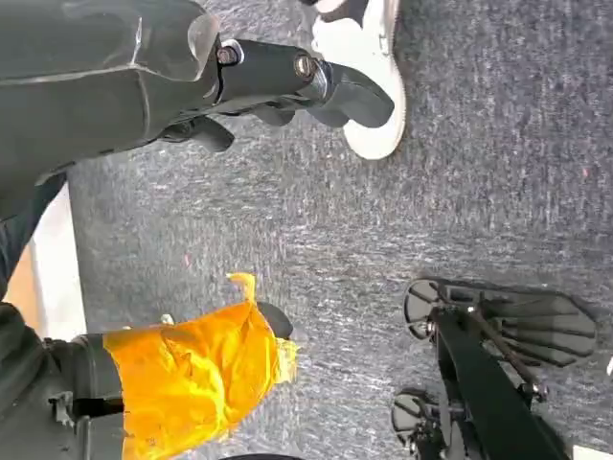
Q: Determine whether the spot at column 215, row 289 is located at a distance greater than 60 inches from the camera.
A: nope
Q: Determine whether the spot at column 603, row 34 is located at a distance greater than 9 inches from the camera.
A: yep
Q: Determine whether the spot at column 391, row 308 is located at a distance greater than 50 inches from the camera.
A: nope
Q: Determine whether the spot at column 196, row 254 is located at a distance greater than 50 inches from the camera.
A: nope
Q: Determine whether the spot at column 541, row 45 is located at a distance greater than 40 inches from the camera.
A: nope
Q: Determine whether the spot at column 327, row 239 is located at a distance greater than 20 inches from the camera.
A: yep
